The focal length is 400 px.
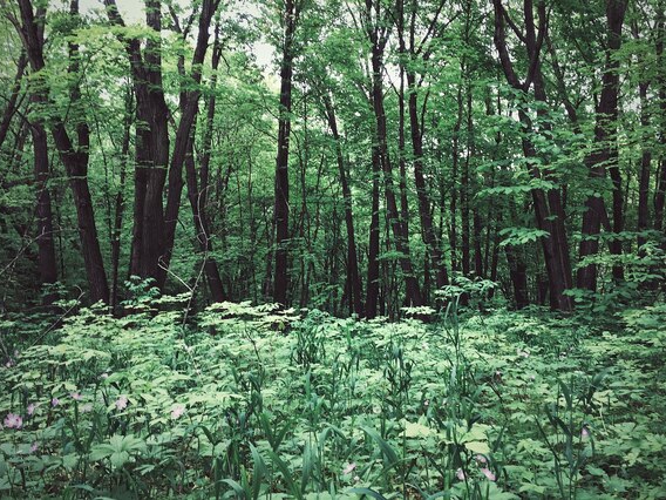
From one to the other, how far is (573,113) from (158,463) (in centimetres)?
1146

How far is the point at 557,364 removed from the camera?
12.1 ft

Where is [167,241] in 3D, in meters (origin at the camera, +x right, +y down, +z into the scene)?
(-3.45, -0.18, 8.26)

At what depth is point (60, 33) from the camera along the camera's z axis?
775cm

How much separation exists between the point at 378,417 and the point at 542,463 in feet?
3.55

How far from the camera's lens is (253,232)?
1878 cm

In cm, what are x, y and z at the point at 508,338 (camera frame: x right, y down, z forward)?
(254, 128, 570)

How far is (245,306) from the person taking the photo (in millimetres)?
4429

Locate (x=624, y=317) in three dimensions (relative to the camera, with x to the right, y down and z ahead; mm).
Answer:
(2716, 629, 3643)

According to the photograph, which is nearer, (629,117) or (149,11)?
(629,117)

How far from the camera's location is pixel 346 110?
12.4 meters

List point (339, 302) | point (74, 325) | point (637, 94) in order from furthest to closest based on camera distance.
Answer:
1. point (339, 302)
2. point (637, 94)
3. point (74, 325)

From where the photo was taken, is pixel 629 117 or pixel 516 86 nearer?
pixel 629 117

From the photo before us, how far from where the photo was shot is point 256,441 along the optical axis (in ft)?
8.72

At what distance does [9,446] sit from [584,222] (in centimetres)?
946

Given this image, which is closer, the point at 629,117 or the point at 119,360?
the point at 119,360

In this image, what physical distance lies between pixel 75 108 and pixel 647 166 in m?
14.1

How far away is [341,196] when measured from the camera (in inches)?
662

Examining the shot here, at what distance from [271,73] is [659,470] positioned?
10623 millimetres

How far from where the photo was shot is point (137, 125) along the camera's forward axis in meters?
7.71

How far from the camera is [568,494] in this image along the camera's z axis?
202cm

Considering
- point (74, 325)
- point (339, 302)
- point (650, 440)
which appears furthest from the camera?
point (339, 302)

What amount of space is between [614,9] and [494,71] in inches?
124
